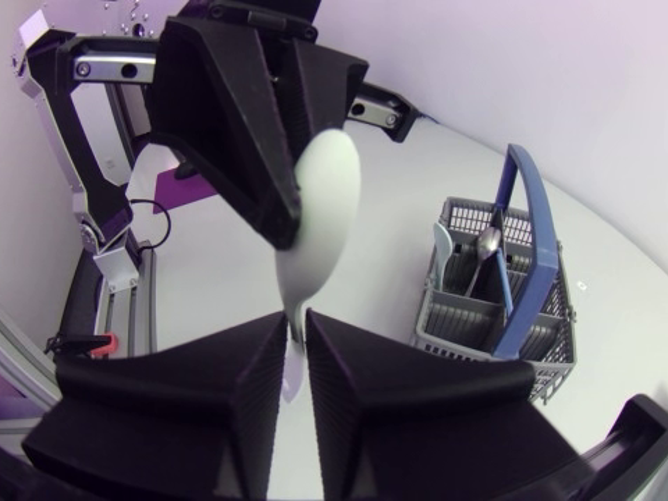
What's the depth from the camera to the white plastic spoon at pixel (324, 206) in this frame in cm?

Around 6.4cm.

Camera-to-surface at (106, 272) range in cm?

About 38.2cm.

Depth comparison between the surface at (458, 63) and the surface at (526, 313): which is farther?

That's the surface at (458, 63).

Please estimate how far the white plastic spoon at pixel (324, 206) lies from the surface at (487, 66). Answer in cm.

roughly 90.4cm

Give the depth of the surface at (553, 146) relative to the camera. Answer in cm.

Roughly 61.2cm.

